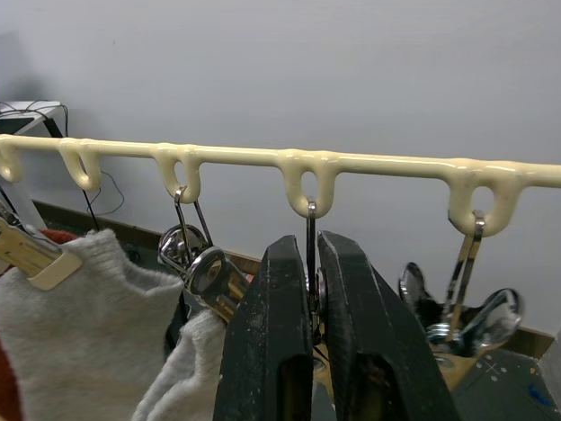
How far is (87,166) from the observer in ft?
0.510

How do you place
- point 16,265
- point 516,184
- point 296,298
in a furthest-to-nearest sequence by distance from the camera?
point 16,265 → point 516,184 → point 296,298

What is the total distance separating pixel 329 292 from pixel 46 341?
159 millimetres

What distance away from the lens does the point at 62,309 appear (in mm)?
166

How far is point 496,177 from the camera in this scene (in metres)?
0.104

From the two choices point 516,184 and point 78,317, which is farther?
point 78,317

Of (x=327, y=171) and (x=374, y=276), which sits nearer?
(x=374, y=276)

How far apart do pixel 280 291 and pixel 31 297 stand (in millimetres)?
145

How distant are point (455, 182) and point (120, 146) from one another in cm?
13.0

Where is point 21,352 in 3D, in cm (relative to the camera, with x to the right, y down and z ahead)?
(-12.3, 6.7, 16.5)

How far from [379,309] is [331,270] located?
0.67 inches

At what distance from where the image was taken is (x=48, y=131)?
0.963m

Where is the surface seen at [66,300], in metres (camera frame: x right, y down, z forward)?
(-0.103, 0.043, 0.166)

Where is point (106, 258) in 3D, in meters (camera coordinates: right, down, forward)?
(-0.087, 0.024, 0.175)

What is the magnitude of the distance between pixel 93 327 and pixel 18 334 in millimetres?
31

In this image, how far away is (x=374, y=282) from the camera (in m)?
0.074

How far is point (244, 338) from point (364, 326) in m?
0.022

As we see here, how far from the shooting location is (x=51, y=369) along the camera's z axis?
6.90 inches

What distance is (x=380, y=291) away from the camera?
0.073 meters

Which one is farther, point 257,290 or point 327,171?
point 327,171

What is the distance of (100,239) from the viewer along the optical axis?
175 millimetres

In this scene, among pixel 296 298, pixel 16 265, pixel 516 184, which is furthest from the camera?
pixel 16 265

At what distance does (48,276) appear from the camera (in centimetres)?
16.0
